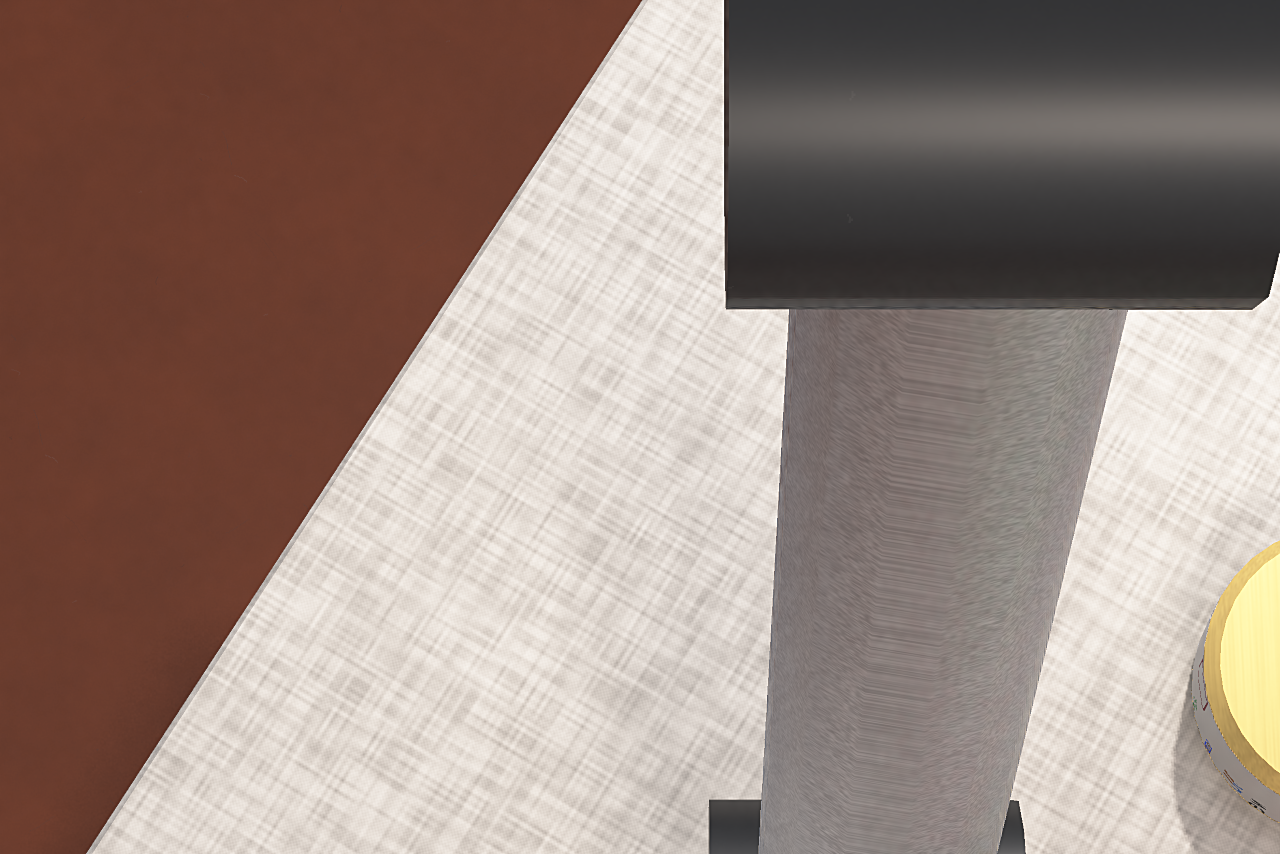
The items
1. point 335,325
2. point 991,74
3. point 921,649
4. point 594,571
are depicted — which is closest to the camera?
point 991,74

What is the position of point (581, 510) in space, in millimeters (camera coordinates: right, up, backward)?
(-17, -24, -1107)

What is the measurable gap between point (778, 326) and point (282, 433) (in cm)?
83.9

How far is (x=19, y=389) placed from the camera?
1941mm

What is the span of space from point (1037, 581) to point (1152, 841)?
1.308 ft

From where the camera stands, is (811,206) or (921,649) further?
(921,649)

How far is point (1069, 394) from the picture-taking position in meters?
0.614

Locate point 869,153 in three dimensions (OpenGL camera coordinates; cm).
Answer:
(3.2, 3.8, -52.8)

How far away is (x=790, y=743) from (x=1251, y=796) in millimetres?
313

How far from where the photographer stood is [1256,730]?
1.048 meters

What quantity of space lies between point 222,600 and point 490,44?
33.1cm

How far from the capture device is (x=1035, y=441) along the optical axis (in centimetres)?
62.3

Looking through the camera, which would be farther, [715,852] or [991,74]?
[715,852]

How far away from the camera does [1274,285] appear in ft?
3.696

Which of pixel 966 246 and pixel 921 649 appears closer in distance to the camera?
pixel 966 246

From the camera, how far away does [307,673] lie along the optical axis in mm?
1092

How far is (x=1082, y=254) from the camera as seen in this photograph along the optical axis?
0.539m

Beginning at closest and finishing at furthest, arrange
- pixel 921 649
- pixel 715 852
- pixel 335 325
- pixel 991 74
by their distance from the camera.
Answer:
pixel 991 74
pixel 921 649
pixel 715 852
pixel 335 325

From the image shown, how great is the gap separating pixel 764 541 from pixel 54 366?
0.909 metres

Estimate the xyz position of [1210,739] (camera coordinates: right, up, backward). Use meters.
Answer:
(0.161, -0.088, -1.068)

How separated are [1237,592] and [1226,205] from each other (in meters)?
0.542

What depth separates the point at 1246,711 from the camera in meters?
1.050

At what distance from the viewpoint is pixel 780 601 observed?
0.733 meters
